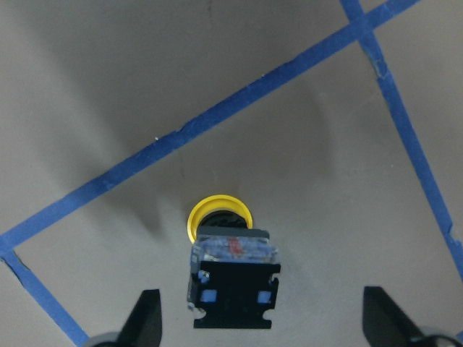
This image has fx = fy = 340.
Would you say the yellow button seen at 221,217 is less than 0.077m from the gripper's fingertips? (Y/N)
Y
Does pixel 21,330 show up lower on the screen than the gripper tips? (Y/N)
Y
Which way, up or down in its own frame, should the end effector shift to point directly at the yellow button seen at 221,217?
up
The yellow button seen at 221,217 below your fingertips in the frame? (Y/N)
N
